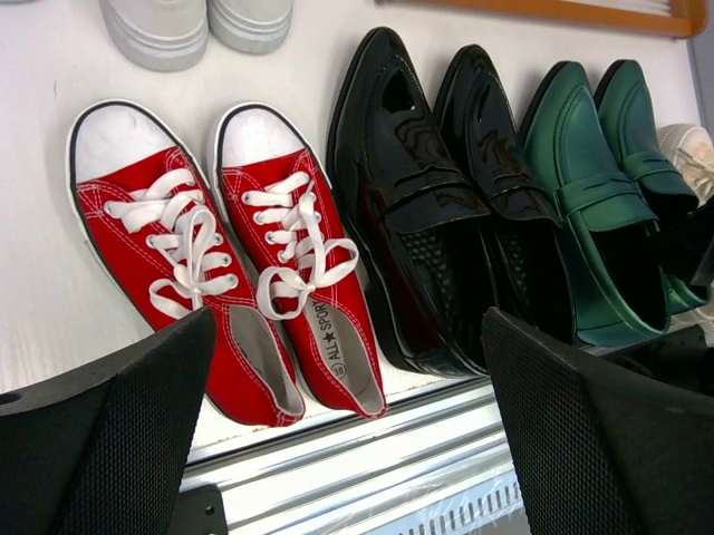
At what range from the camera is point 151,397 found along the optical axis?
101 mm

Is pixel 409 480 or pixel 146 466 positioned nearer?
pixel 146 466

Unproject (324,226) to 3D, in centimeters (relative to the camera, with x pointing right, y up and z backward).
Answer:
(-2.5, 3.2, -32.6)

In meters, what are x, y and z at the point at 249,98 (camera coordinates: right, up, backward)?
(-0.089, 0.141, -0.358)

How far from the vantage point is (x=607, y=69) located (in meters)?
0.510

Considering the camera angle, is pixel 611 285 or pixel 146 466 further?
pixel 611 285

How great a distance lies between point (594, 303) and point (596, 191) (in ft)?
0.354

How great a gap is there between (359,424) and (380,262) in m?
0.143

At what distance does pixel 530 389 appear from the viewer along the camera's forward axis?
0.112 m

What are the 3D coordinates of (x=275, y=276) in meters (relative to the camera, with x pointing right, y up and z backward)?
(-0.055, -0.005, -0.293)

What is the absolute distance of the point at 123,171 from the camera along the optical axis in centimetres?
27.9

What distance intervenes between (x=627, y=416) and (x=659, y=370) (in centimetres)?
53.4

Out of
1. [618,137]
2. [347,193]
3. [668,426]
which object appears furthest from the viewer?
[618,137]

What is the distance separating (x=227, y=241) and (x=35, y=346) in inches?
5.75

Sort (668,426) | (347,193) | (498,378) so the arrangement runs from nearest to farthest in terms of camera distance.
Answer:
(668,426), (498,378), (347,193)

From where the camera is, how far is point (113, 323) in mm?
307

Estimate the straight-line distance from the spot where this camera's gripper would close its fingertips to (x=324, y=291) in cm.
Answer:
16.7

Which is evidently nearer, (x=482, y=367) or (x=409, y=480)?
(x=482, y=367)

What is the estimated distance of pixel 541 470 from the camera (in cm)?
10.6

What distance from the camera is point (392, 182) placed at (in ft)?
1.104

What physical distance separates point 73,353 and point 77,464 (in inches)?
10.50

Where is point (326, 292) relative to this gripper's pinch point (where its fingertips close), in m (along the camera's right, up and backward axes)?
(-0.019, 0.002, -0.166)

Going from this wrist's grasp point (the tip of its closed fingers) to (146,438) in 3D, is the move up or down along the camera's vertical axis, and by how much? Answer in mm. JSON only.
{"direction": "down", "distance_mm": 20}

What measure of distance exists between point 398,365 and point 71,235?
0.268 metres

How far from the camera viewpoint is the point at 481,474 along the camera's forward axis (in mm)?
422

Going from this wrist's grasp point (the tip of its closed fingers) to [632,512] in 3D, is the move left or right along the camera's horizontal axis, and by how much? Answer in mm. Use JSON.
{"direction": "right", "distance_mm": 50}

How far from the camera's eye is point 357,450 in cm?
37.4
